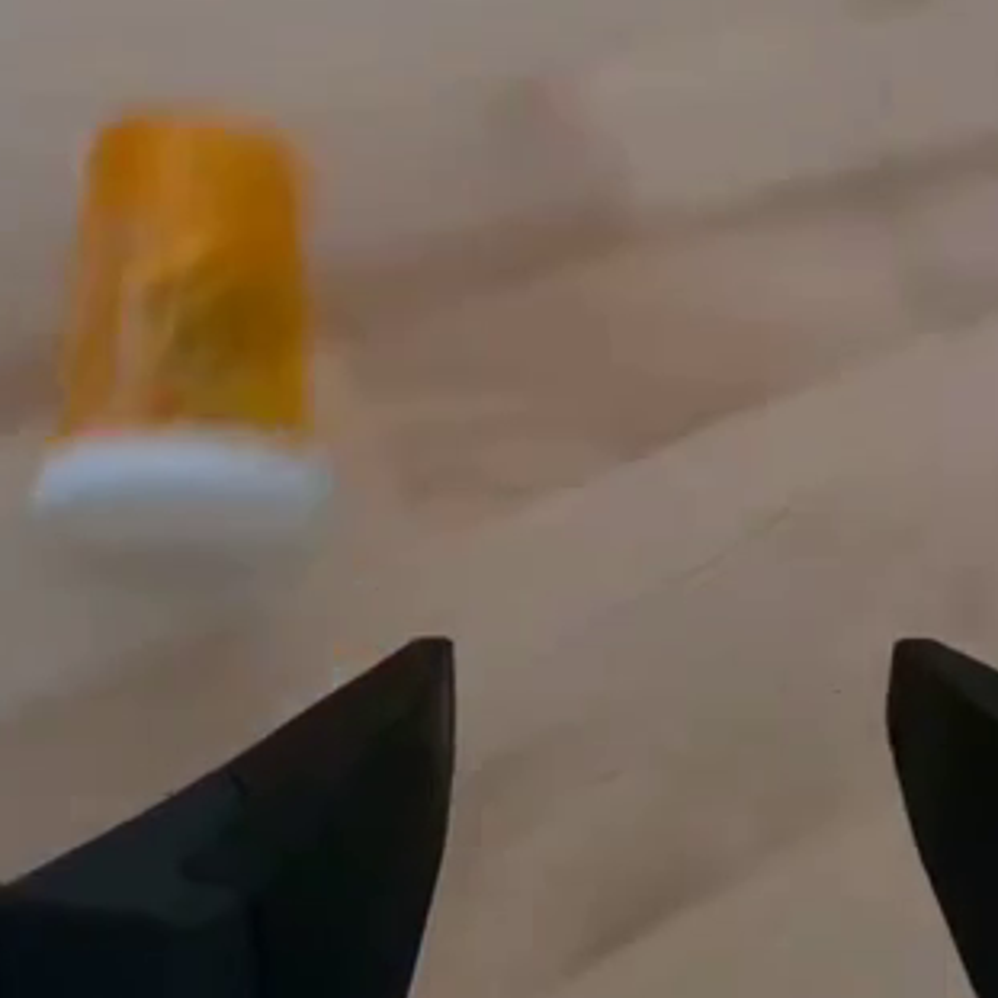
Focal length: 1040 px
Teleop here, how wide is the small orange pill bottle so I can set the jaws (centimetres)? Answer: About 3.9 cm, judging by the image.
How long is the small orange pill bottle at its longest point (centimetres)? Answer: I'd guess 7.9 cm.
In this picture, how far from the camera is the small orange pill bottle (centimetres)? Answer: Roughly 16.2 cm from the viewpoint.
